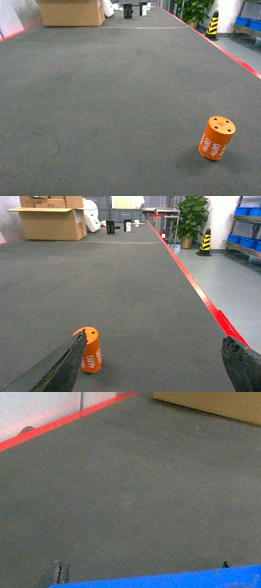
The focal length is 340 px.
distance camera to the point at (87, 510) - 24.6 inches
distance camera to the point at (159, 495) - 27.9 inches
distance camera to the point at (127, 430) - 40.9 inches
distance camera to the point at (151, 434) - 40.8 inches
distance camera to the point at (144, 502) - 26.7 inches
